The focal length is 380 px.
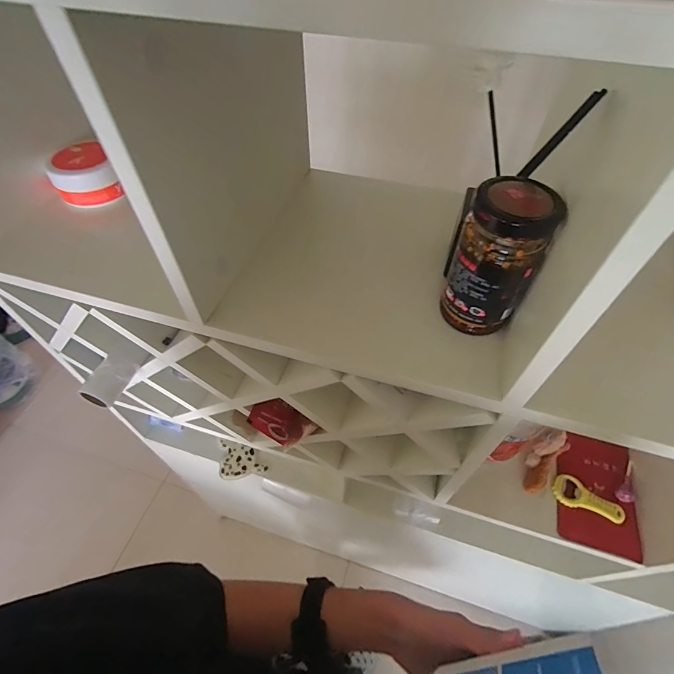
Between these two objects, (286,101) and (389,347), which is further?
(389,347)

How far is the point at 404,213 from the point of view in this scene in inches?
18.73

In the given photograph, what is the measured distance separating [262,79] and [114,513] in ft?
5.257

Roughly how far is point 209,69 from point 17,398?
66.04 inches

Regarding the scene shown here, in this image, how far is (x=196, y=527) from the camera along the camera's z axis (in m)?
1.380

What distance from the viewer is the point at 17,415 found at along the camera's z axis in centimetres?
142.0

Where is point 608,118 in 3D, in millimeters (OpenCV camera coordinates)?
(196, -158, 272)

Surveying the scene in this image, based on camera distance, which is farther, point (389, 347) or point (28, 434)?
point (28, 434)

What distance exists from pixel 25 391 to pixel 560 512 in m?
1.804

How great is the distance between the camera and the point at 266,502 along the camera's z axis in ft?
3.610

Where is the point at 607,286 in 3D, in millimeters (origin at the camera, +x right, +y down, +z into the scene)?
(151, -28, 211)

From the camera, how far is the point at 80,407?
148.4 cm

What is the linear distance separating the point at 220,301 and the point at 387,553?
940 mm

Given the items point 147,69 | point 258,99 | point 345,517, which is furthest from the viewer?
point 345,517

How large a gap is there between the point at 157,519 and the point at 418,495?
123.5 centimetres

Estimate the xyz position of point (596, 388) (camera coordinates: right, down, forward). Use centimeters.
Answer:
(33.4, 6.7, 48.6)

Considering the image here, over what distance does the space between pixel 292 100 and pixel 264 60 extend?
5.3 centimetres

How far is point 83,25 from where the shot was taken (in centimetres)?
19.8

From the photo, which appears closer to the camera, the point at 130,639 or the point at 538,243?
the point at 538,243

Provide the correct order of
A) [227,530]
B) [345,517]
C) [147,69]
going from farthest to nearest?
[227,530] > [345,517] > [147,69]

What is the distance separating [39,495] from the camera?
1399mm

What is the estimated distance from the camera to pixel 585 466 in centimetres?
60.0

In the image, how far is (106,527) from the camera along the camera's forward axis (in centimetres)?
141.2
